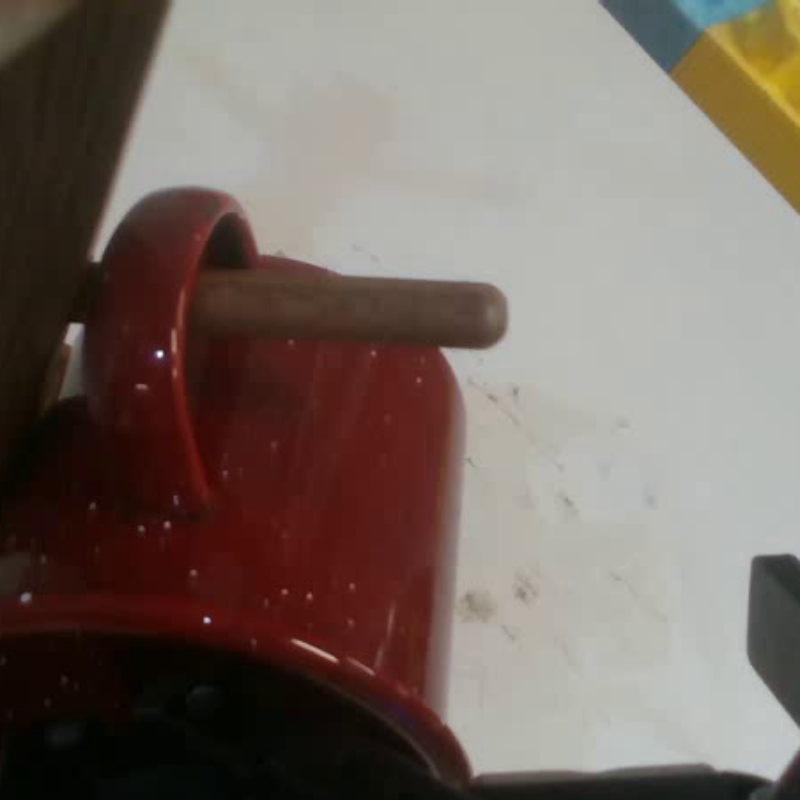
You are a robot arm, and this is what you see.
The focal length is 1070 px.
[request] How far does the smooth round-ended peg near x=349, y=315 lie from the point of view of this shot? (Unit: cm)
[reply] approx. 14.8 cm
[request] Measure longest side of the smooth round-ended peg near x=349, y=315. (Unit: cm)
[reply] approx. 4.3 cm
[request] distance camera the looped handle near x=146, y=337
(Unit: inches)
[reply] approx. 5.8 in
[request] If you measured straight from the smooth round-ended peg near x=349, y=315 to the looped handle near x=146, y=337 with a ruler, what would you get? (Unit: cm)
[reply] approx. 2.8 cm
